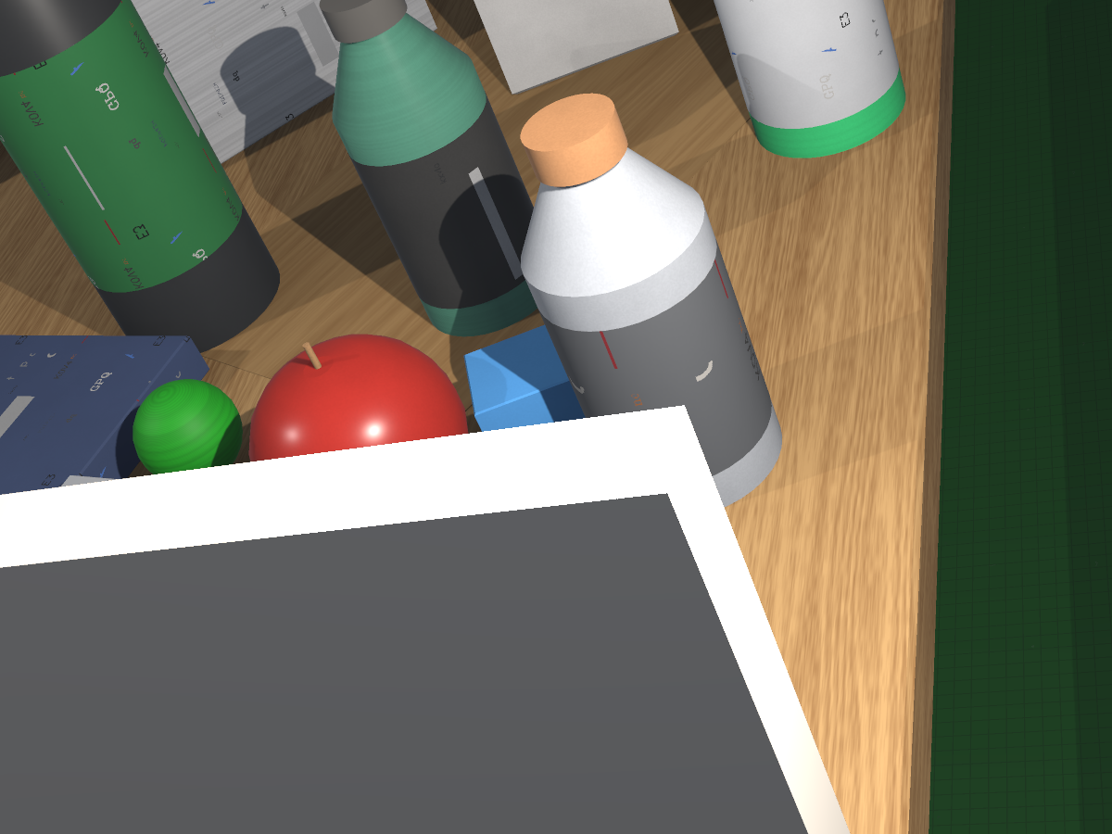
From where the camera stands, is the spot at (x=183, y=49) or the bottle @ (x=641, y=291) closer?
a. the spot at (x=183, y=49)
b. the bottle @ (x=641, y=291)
b. the bottle @ (x=641, y=291)
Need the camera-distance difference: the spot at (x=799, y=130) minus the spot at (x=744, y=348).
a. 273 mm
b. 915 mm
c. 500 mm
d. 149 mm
d. 149 mm
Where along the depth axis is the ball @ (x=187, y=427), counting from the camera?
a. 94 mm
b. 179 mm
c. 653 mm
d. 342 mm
c. 653 mm
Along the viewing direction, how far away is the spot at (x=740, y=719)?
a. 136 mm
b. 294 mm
b. 294 mm
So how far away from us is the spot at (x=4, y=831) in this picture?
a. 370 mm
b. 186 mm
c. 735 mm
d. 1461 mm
a. 370 mm
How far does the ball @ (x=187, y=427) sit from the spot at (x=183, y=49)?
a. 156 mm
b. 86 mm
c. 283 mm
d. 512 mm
c. 283 mm
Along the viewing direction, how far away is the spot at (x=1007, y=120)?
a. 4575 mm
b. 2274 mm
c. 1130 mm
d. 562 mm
b. 2274 mm
